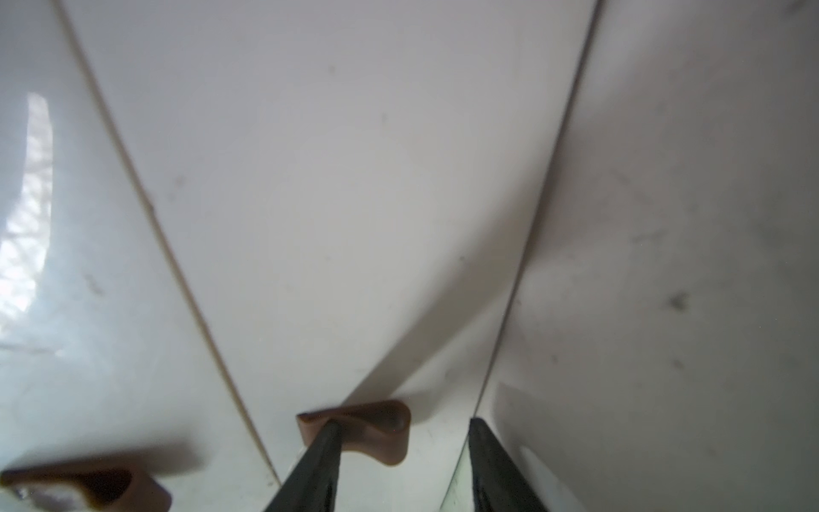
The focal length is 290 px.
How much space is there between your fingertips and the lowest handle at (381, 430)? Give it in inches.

roughly 0.3 in

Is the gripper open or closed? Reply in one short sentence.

The gripper is open.

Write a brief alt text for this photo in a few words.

Gripper near brown handles on white panels

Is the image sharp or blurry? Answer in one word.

Blurry

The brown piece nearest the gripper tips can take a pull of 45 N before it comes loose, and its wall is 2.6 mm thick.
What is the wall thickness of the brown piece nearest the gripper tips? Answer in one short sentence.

Its wall is 2.6 mm thick.

